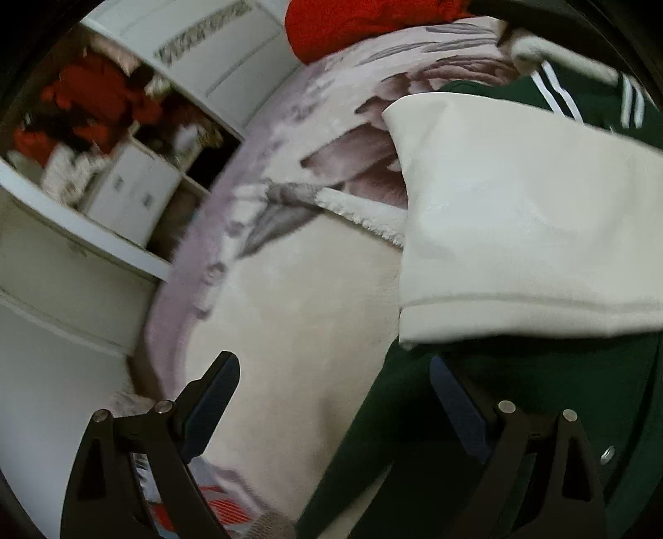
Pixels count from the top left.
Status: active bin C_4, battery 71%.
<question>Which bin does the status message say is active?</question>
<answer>The active bin is C_4.</answer>
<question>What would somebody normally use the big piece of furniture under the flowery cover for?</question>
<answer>It is normally used for sleeping or resting on.</answer>
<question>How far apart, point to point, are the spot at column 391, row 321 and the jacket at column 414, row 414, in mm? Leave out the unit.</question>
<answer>80</answer>
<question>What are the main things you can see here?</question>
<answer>A bed with a floral blanket, green and white clothing, a red cloth, an open wardrobe and gripper fingers.</answer>
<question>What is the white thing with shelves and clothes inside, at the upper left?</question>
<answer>A wardrobe.</answer>
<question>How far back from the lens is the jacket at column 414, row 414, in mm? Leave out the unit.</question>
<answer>119</answer>
